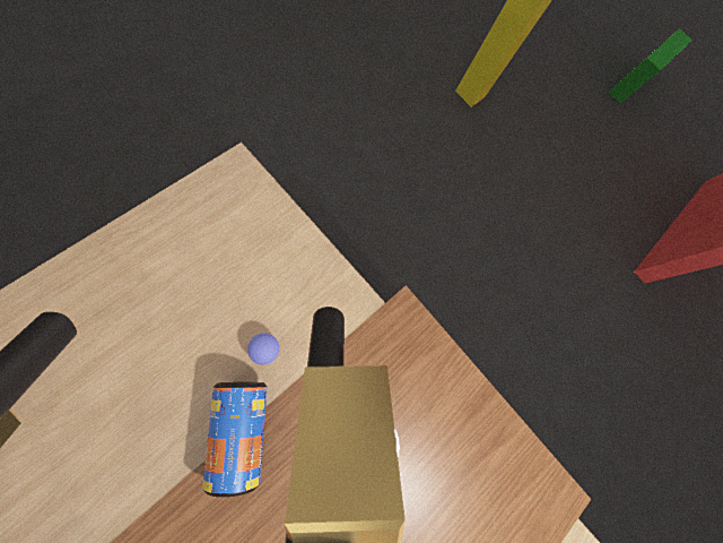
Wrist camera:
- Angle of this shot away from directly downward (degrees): 18
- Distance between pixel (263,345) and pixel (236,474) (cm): 15
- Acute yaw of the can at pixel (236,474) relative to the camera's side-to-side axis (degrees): 90
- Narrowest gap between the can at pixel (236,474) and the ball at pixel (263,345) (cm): 2
